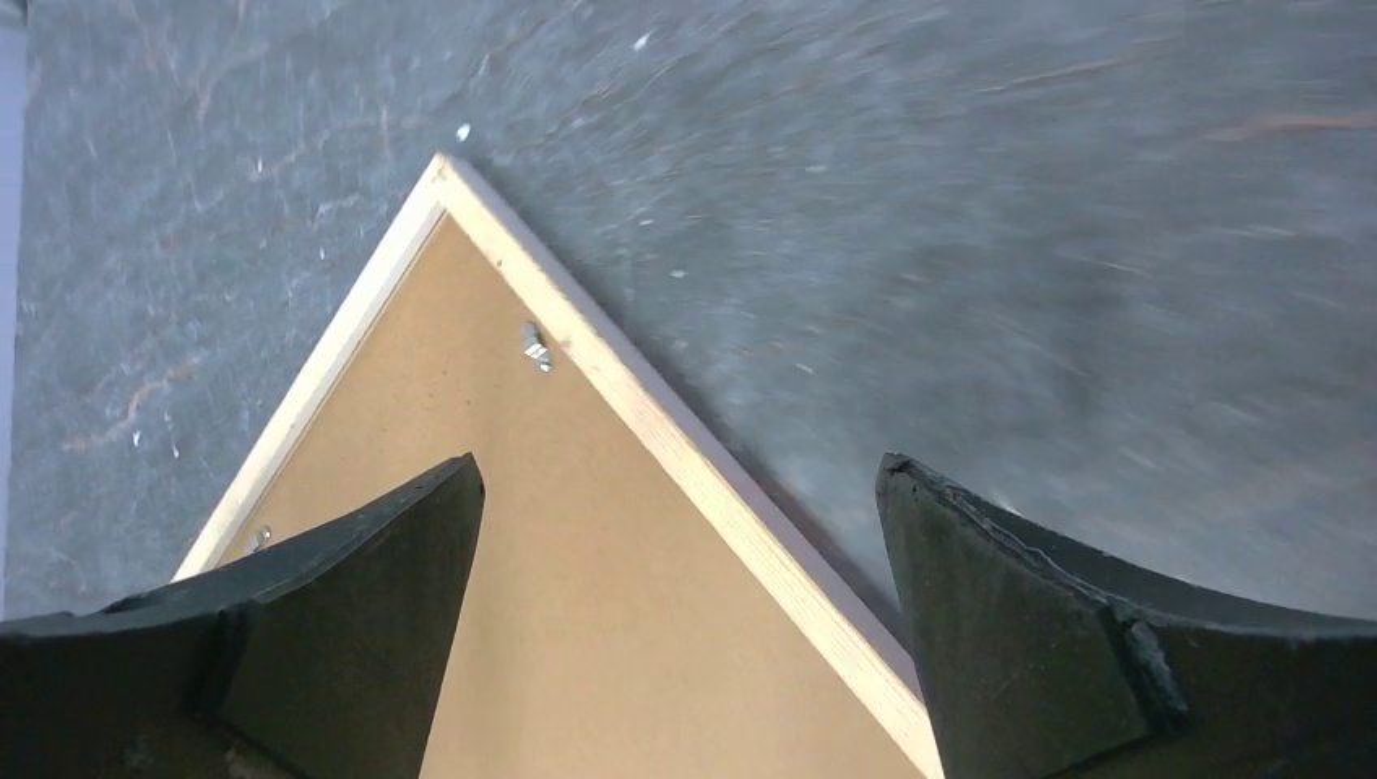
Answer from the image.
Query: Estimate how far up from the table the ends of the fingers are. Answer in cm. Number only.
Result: 10.9
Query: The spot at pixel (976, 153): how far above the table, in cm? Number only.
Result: 0.0
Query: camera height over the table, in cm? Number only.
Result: 24.1
